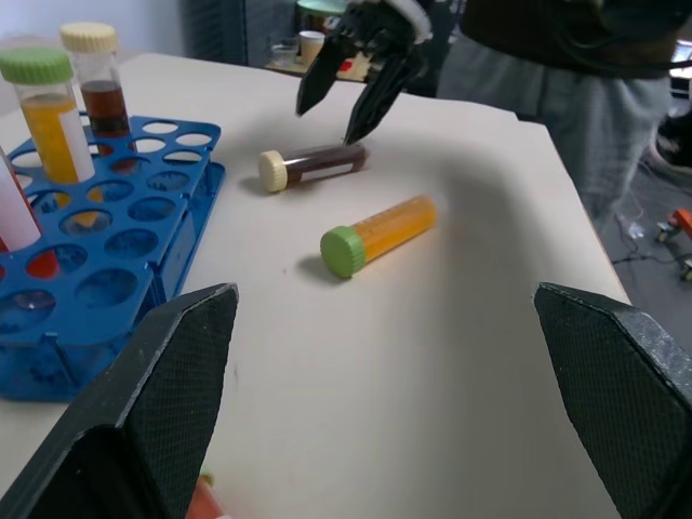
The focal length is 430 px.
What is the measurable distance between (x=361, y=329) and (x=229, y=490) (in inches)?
4.40

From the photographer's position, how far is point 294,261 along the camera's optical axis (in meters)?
0.30

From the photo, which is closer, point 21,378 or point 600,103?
point 21,378

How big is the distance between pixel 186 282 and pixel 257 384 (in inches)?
3.66

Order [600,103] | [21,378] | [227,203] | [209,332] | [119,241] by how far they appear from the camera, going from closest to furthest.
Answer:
1. [209,332]
2. [21,378]
3. [119,241]
4. [227,203]
5. [600,103]

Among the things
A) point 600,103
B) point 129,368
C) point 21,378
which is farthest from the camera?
point 600,103

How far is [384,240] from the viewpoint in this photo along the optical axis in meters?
0.30

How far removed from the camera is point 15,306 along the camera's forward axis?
19.7 centimetres

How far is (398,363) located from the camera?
0.770ft

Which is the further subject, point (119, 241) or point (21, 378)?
point (119, 241)

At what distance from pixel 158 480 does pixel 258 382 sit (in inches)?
6.32

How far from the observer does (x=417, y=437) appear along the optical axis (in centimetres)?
20.2

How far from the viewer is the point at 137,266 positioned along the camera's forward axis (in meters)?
0.21

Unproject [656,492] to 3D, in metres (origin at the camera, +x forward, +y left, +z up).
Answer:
(0.060, -0.045, -0.034)

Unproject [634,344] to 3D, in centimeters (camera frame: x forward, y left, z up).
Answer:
(6.5, -4.4, -1.3)

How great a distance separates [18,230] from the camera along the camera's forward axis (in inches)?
8.49

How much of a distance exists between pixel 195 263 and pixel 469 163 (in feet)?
0.99

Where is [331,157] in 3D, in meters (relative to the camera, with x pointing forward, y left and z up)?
(0.384, 0.013, 0.094)

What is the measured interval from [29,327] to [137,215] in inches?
3.91

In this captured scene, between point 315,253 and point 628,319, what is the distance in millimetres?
247

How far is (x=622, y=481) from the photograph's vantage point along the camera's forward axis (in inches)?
2.67

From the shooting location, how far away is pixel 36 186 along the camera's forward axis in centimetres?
26.2

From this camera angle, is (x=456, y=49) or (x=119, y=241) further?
(x=456, y=49)
